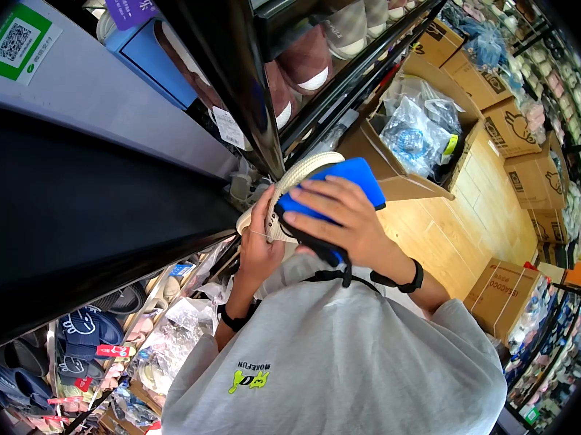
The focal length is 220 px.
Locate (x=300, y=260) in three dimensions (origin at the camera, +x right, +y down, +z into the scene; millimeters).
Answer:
(24, 98, 499)

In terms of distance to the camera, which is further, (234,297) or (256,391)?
(234,297)

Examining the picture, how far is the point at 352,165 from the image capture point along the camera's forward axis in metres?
0.300

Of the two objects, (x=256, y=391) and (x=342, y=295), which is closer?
(x=256, y=391)

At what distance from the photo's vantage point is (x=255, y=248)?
33.1 centimetres

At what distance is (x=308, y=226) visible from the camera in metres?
0.262

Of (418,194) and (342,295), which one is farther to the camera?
(418,194)

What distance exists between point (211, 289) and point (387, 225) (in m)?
1.308

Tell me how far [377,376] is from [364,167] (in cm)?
27.7

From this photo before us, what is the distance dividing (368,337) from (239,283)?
23.7 centimetres

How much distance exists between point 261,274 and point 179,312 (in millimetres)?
608

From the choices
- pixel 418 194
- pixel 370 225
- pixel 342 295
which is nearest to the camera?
pixel 370 225

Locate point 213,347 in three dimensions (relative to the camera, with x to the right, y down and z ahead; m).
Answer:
(-0.143, 0.247, 0.351)

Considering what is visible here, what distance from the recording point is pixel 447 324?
279mm

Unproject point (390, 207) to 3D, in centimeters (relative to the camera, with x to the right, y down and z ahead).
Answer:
(73.8, -7.1, 153.4)

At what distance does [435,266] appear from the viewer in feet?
5.099

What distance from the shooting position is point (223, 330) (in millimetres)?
395

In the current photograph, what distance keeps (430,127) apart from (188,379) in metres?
1.069

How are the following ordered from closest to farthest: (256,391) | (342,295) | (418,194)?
1. (256,391)
2. (342,295)
3. (418,194)

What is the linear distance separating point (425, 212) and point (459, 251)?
1.871ft

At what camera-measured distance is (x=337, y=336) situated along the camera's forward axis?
27.0 cm

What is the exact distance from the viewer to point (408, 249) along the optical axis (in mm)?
1565

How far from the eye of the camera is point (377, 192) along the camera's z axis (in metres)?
0.309
